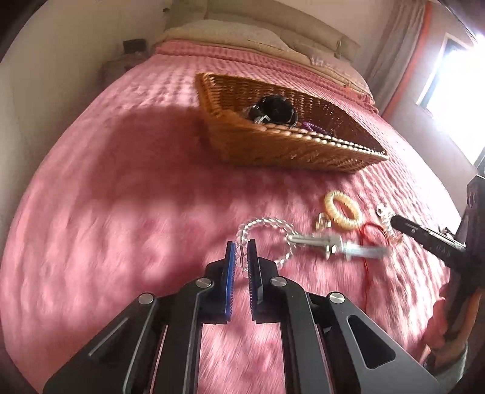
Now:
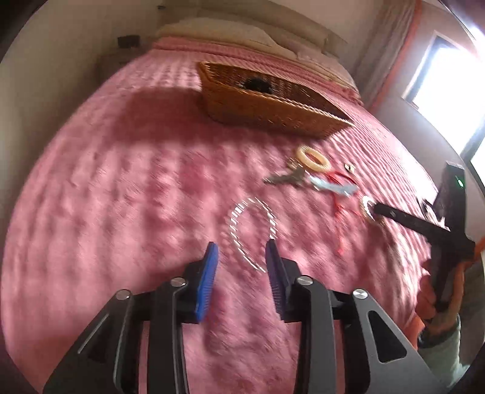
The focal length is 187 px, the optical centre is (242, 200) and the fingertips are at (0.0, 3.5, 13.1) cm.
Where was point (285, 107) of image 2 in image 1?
[312, 145]
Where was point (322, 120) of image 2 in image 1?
[354, 155]
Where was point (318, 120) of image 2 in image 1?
[350, 156]
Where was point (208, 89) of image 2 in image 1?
[211, 123]
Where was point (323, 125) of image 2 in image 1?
[355, 160]
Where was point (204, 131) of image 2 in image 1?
[207, 181]
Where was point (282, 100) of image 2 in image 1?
[307, 134]
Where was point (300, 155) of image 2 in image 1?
[329, 207]
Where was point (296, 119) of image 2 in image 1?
[324, 156]
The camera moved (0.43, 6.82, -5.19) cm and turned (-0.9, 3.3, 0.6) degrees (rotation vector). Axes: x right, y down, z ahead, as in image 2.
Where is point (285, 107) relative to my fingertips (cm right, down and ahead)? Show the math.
Same point in image 1: (312, 145)
Lens distortion: too large to triangulate
Depth by eye ≈ 22.7 cm
Right of the camera ≈ 5.9 cm
Down from the camera ≈ -12.6 cm
From the fingertips = (right, down, depth) - fingertips = (5.9, -12.6, 22.7) - (0.0, 3.5, 13.1) = (5.9, -16.1, 9.6) cm
Is that point where the fingertips would close? no
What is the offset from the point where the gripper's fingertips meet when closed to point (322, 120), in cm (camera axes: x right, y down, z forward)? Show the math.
Same point in image 1: (354, 155)
Lens distortion: too large to triangulate
Depth by eye ≈ 26.2 cm
Right of the camera ≈ 12.9 cm
Down from the camera ≈ -12.9 cm
From the fingertips = (right, down, depth) - fingertips = (12.9, -12.9, 26.2) - (0.0, 3.5, 13.1) = (12.9, -16.4, 13.1) cm
Is that point where the fingertips would close? no
